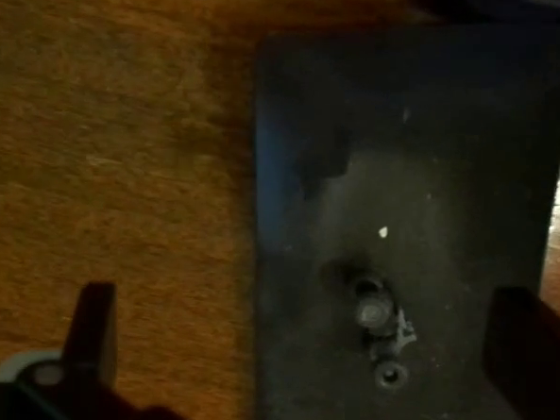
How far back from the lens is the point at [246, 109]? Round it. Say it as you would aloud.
ten inches
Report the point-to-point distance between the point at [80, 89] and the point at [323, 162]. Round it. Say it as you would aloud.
four inches
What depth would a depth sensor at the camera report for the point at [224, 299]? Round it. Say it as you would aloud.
eleven inches
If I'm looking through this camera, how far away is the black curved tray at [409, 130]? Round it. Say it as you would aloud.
ten inches
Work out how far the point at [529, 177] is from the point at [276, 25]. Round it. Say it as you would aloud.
four inches
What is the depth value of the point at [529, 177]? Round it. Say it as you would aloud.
ten inches
